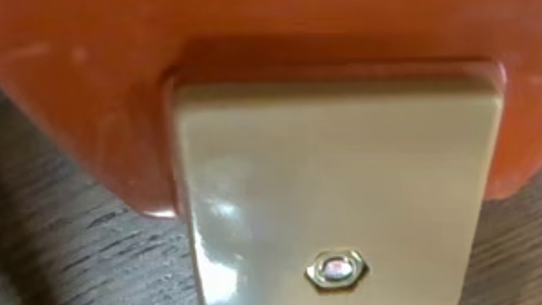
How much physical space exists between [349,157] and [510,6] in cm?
2.3

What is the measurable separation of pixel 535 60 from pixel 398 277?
0.101 feet

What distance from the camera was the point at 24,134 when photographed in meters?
0.079

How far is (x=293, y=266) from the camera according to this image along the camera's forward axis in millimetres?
71

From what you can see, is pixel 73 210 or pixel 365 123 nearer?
pixel 365 123

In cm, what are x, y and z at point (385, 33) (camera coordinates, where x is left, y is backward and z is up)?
(-1.2, -6.0, 1.2)

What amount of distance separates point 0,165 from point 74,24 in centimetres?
3.0

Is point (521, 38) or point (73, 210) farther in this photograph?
point (73, 210)

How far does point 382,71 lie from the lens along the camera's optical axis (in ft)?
0.197

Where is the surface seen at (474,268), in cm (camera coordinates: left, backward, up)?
(-3.4, -9.4, -1.9)

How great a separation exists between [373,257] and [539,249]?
0.039 metres

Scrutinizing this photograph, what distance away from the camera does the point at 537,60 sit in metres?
0.063

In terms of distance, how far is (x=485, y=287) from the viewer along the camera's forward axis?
9.7 cm

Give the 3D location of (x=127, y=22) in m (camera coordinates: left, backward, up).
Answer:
(0.014, -0.059, 0.013)

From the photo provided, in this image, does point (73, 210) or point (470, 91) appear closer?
point (470, 91)

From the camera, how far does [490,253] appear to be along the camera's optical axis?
9.2cm

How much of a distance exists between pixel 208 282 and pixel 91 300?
32mm

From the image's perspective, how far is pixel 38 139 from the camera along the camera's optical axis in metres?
0.079

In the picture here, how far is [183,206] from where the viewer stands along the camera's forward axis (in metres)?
0.066

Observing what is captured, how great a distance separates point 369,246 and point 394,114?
0.059 feet

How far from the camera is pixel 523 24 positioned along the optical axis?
0.061 m
